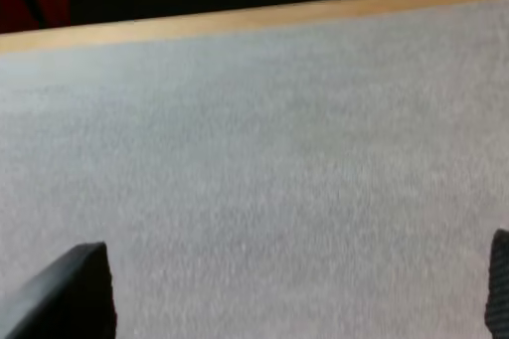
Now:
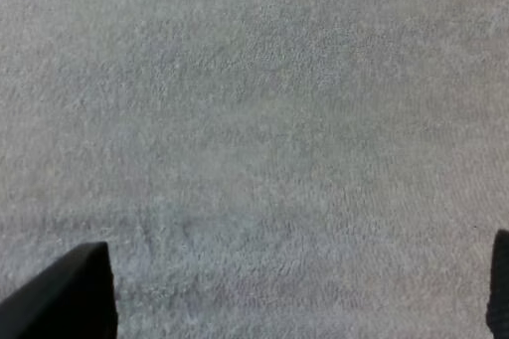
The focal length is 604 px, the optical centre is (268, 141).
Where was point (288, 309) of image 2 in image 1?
out of view
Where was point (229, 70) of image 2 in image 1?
[286, 255]
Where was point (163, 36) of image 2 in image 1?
[232, 221]
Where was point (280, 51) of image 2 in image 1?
[329, 243]
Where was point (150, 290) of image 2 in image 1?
out of view
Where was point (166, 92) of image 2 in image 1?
[233, 270]
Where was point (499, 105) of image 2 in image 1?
hidden
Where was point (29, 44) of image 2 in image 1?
[121, 219]
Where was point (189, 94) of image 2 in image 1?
[252, 274]
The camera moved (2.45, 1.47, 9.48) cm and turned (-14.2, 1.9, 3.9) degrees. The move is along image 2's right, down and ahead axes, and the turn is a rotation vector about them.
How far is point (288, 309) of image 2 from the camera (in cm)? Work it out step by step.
Match in image 1: out of view, so can't triangulate
Estimated depth ≈ 28.0 cm
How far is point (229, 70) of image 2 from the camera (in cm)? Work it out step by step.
Match in image 1: (286, 255)
Lens distortion: small
Without the rotation = (286, 255) rotated by (14.2, -1.9, -3.9) degrees = (268, 103)
Parallax in x = 268 - 229 = 39 px
Pixels from centre = 268 - 268 = 0 px
Depth = (focal length × move right - pixels from centre × move ahead) / parallax = (604 × 2.45 - 0 × 9.48) / 39 = (1479.8 - 0) / 39 = 1479.8 / 39 = 37.9 cm
